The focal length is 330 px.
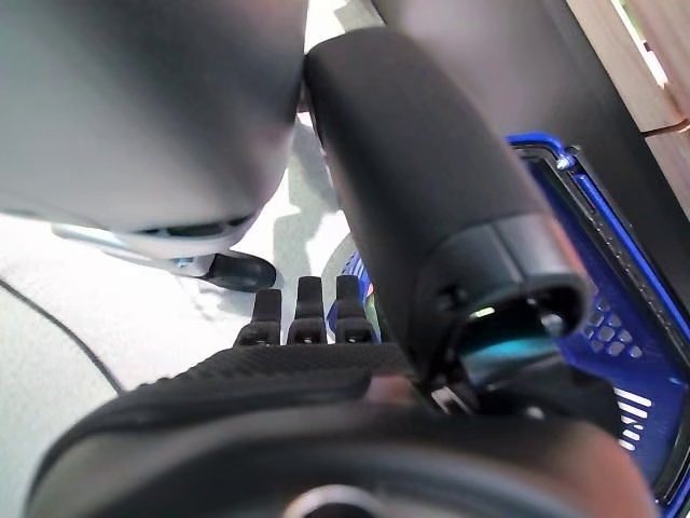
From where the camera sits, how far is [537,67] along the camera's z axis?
379mm

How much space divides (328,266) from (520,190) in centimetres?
57.0

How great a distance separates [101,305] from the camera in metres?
0.56

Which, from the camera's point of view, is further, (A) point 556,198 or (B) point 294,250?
(B) point 294,250

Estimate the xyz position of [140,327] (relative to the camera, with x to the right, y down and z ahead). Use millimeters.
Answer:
(-349, 128, 566)

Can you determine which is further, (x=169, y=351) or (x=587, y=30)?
(x=169, y=351)

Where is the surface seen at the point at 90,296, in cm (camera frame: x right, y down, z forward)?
(-43.0, 7.2, 55.5)

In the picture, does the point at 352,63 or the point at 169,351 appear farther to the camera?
the point at 169,351

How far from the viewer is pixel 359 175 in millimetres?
66

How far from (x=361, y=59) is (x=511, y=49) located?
43.1cm

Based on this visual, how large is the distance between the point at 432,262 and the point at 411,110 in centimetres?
3.3

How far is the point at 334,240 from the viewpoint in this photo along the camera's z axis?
625mm

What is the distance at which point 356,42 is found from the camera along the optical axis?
0.265 ft

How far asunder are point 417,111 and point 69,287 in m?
0.69

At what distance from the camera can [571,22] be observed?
0.32 meters

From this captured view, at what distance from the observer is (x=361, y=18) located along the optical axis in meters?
0.65

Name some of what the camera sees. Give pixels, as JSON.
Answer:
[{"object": "blue basket", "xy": [636, 356]}]

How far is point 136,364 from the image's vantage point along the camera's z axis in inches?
22.11
